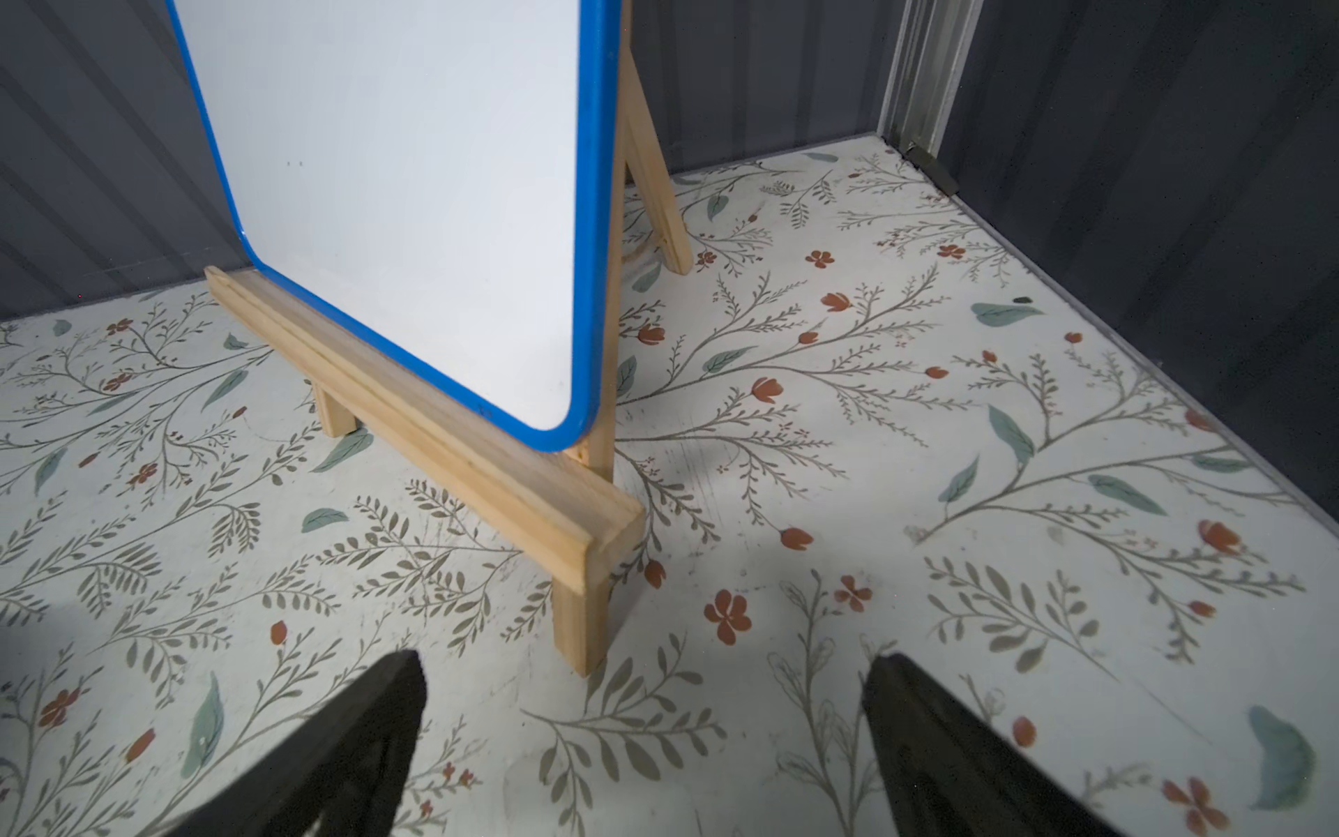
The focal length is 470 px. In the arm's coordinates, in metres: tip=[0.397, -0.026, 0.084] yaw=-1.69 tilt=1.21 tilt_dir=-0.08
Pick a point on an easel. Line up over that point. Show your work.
Easel: pixel (580, 537)
Where the gripper would land: (680, 752)
Offset right in the image ≈ -0.013 m
Offset up in the image ≈ 0.022 m
Image right, in the arm's axes = (cos(yaw), sin(yaw)) = (cos(-1.69), sin(-1.69)) = (-0.119, -0.993)
Image up, in the arm's axes = (-sin(yaw), cos(yaw)) = (0.993, -0.119)
Move = offset right * image right + offset up * image up = -0.013 * (-0.119, -0.993) + 0.022 * (0.993, -0.119) = (0.023, 0.010) m
New position = tip + move = (0.397, -0.026) + (0.023, 0.010) = (0.420, -0.016) m
Length of the move = sqrt(0.023^2 + 0.010^2) = 0.025 m
Lined up already (within 0.02 m)? 0.025 >= 0.02, so no
